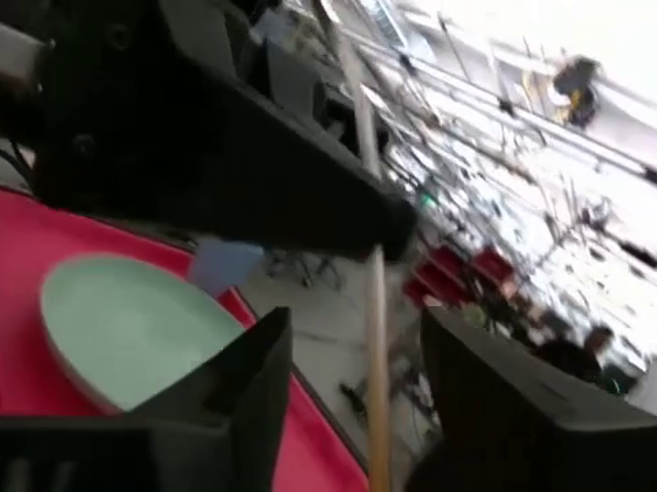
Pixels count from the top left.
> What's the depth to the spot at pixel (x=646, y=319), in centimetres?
389.4 centimetres
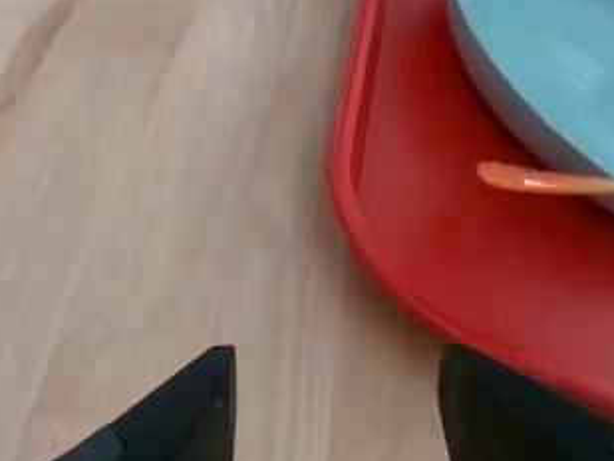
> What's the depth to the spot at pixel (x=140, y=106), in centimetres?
25.3 centimetres
